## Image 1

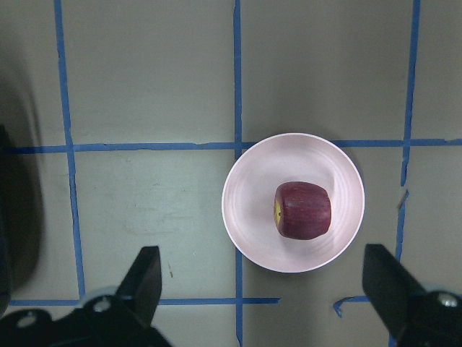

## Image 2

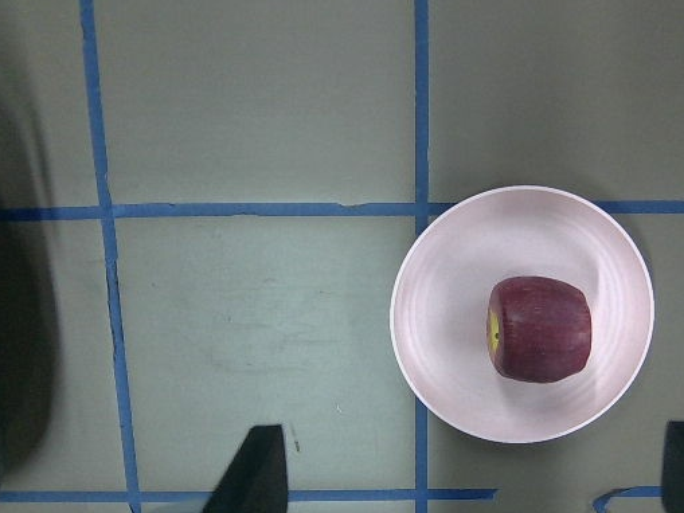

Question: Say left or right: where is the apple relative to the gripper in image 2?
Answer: right

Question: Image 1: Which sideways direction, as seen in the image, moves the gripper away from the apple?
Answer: left

